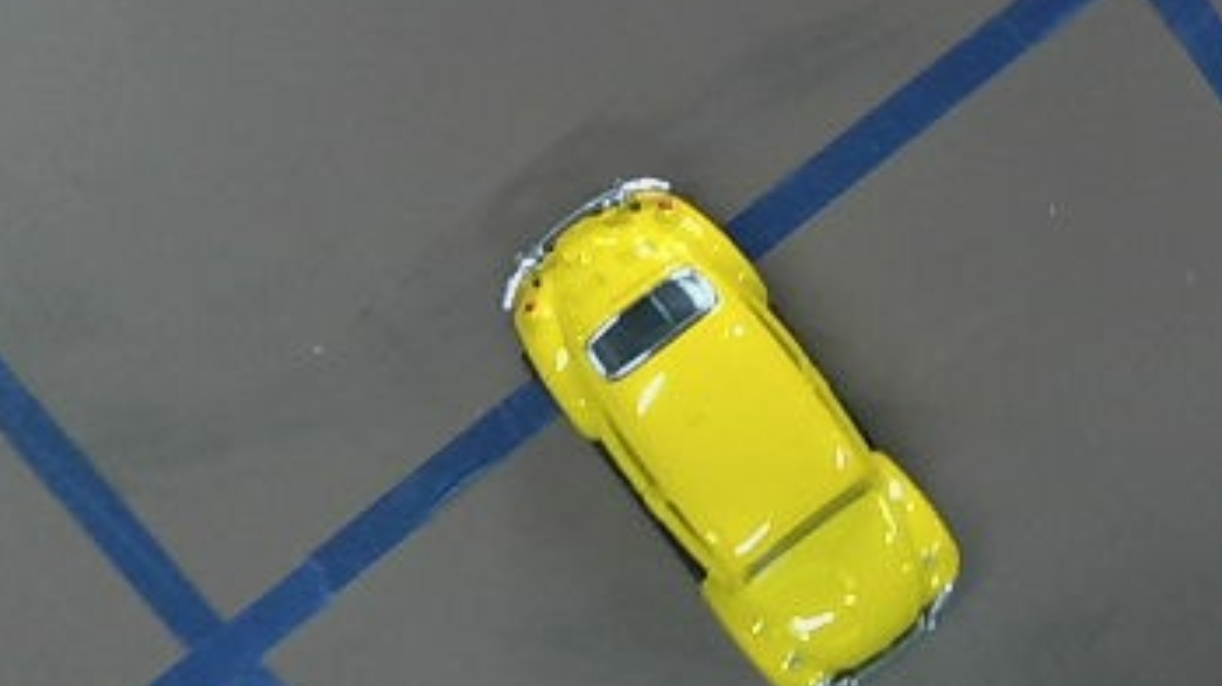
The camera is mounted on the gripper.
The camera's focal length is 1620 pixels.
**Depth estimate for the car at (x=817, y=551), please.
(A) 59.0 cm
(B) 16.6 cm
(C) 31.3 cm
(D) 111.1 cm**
(C)

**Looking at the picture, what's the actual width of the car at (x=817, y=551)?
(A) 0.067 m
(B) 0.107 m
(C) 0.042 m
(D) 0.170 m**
(C)

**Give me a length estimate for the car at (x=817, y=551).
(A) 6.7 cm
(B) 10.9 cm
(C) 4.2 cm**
(B)

